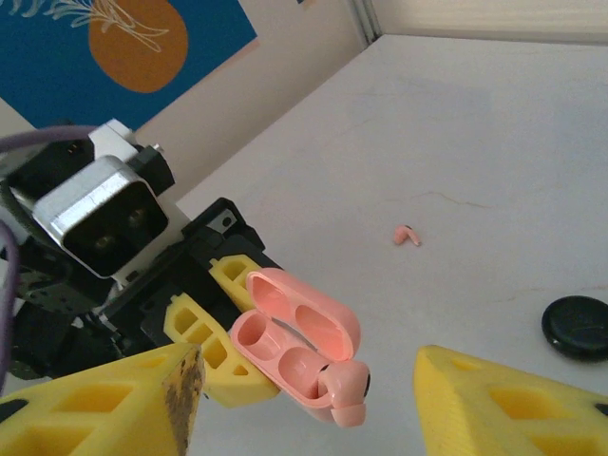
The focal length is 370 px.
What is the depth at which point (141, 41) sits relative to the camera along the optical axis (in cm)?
62.2

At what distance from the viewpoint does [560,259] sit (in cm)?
31.9

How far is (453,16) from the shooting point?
65.2 centimetres

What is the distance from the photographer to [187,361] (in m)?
0.084

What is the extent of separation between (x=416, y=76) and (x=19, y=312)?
0.637 meters

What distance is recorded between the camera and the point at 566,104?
1.406 feet

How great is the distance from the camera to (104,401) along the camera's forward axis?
7.1 cm

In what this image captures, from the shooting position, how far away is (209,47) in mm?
681

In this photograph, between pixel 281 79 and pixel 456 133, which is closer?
pixel 456 133

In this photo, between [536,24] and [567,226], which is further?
[536,24]

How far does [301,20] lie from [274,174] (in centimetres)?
36.0

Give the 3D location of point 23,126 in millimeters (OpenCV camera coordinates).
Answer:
(-445, -161, 589)

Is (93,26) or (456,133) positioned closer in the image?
(456,133)

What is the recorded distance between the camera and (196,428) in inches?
14.60

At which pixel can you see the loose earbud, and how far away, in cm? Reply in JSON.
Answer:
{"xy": [403, 235], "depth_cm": 40.2}

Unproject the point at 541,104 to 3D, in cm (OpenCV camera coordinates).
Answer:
(29.0, -15.0, 44.6)

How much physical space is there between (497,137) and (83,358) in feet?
1.844

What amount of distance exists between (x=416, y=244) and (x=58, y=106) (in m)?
0.597
